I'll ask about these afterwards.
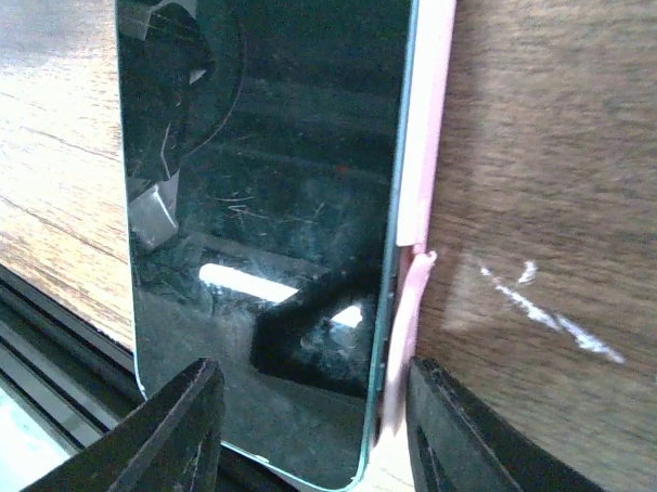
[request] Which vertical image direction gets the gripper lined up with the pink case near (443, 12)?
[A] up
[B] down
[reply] A
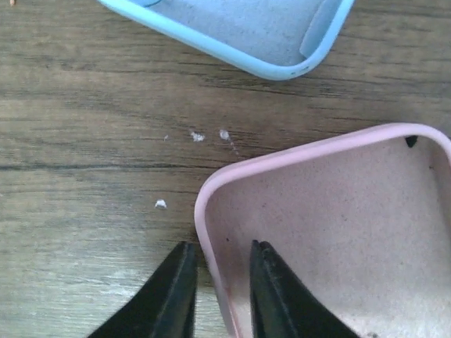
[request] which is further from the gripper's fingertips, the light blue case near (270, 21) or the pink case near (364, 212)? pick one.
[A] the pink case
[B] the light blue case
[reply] B
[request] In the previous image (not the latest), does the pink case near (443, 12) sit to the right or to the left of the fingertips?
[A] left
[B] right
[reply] B
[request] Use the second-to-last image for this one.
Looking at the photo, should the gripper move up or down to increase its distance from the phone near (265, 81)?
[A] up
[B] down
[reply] B
